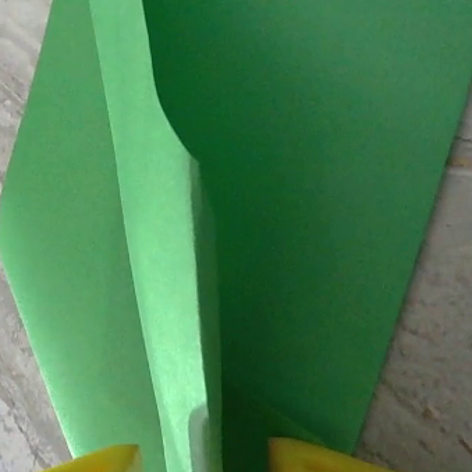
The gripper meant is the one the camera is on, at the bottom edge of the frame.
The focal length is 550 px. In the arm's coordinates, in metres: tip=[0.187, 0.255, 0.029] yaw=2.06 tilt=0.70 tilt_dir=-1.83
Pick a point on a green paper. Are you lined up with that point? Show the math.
Green paper: at (277, 70)
Spot straight below the gripper: (204, 468)
Error right in the picture ≈ 0.012 m
Error up in the picture ≈ 0.069 m
Picture right, in the arm's axes = (cos(yaw), sin(yaw)) = (cos(2.06), sin(2.06)) = (-0.470, 0.883)
Picture up, in the arm's axes = (-sin(yaw), cos(yaw)) = (-0.883, -0.470)
Move = error right × picture right + error up × picture up = 0.012 × (-0.470, 0.883) + 0.069 × (-0.883, -0.470) = (-0.067, -0.022) m
Target = tip + move = (0.187, 0.255) + (-0.067, -0.022) = (0.120, 0.233) m
Distance to move = √((-0.067)² + (-0.022)²) = 0.071 m
Lined up (within 0.02 m)? 0.071 ≥ 0.02, so no
